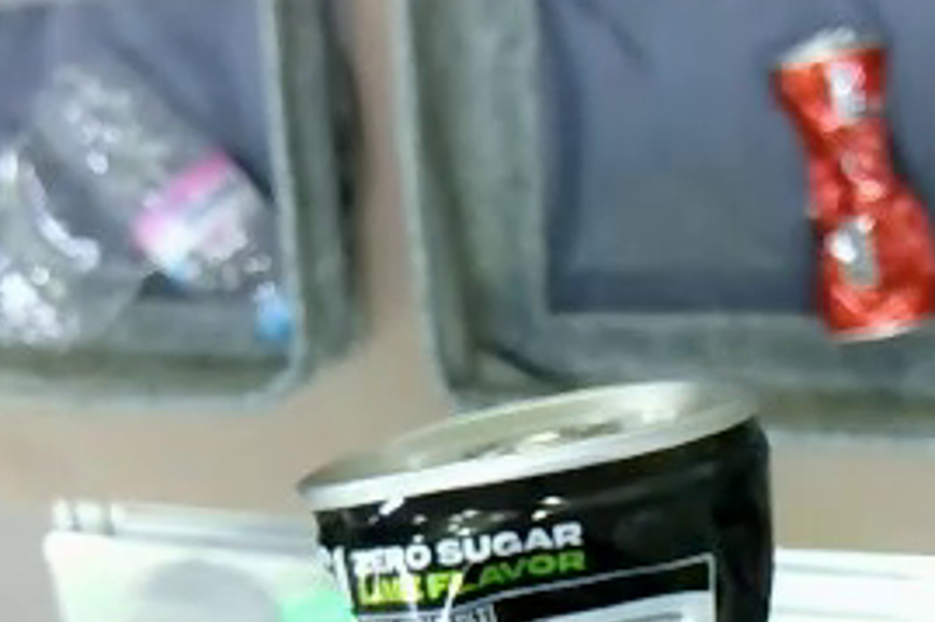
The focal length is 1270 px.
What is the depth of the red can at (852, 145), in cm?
52.6
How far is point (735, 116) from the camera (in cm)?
54.1
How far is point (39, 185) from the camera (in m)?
0.58
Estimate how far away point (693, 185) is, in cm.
55.7
